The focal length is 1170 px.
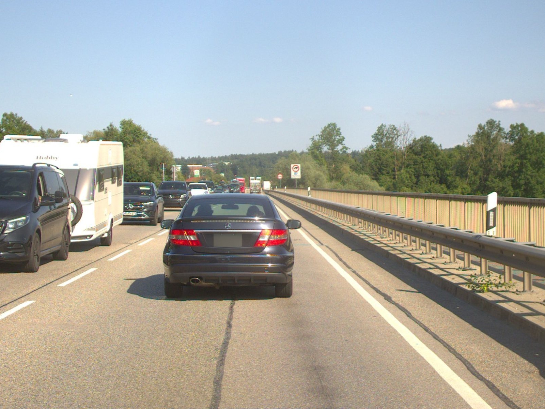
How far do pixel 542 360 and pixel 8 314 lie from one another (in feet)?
20.6

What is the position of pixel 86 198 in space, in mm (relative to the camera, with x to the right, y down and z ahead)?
(-4124, -127, 25803)

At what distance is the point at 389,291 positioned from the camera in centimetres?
1573

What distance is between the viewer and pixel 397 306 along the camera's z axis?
13.7 metres

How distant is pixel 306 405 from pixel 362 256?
15018 mm

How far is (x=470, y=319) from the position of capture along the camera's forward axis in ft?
40.9

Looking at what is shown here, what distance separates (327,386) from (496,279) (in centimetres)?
635

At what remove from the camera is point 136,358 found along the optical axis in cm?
992

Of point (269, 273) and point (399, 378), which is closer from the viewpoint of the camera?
point (399, 378)

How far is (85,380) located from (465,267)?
956cm

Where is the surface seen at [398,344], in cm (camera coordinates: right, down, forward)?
(113, 125, 1050)

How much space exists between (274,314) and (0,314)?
3.12 metres

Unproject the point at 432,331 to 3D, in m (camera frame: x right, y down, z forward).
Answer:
(1.57, 1.23, 11.46)

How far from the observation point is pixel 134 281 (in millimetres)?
17269

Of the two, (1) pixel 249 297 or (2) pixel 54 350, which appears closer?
(2) pixel 54 350

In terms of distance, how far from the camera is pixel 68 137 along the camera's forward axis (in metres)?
27.6

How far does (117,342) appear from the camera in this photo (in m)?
10.8

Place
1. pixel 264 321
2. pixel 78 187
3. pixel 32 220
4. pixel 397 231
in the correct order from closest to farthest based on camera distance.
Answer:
pixel 264 321 → pixel 32 220 → pixel 78 187 → pixel 397 231

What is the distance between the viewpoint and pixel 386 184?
4199cm

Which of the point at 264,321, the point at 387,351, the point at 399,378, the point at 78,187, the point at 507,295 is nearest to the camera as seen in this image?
the point at 399,378

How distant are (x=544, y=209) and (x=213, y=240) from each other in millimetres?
6710

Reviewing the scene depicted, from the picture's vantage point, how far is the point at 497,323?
39.5 feet

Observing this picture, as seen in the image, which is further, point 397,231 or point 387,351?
point 397,231
